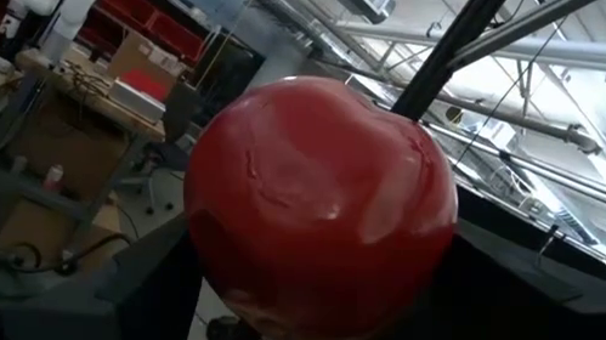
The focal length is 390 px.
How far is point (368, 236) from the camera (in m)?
0.076
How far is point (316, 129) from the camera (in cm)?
8.4
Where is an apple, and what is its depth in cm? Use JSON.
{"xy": [321, 210], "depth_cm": 7.7}
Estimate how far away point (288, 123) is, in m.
0.085
